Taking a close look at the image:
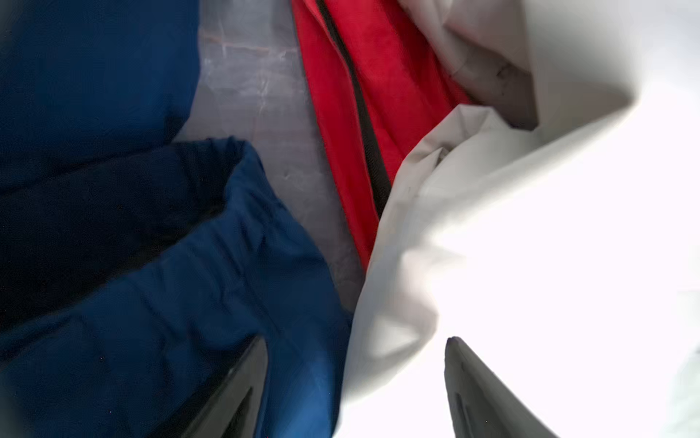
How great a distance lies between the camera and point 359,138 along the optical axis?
0.547 ft

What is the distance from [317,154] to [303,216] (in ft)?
0.13

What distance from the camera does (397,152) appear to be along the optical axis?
0.17 meters

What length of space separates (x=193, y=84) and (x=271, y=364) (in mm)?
147

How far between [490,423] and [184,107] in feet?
0.61

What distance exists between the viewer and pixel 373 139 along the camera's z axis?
16.9cm

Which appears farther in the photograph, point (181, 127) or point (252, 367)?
point (181, 127)

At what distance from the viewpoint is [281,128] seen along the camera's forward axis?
0.16 meters

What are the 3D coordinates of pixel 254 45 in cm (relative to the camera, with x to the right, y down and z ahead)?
(-6.4, -10.2, 16.0)

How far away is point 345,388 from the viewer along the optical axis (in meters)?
0.10

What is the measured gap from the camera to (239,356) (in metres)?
0.08

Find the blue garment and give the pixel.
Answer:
(190,303)

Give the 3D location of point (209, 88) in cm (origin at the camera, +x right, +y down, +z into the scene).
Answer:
(-8.7, -7.1, 14.9)

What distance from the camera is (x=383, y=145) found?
0.17 meters

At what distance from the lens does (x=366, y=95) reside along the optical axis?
0.559ft

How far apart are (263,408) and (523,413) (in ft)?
0.28

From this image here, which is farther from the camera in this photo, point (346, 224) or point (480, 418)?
point (346, 224)

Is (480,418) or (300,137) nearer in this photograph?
(480,418)
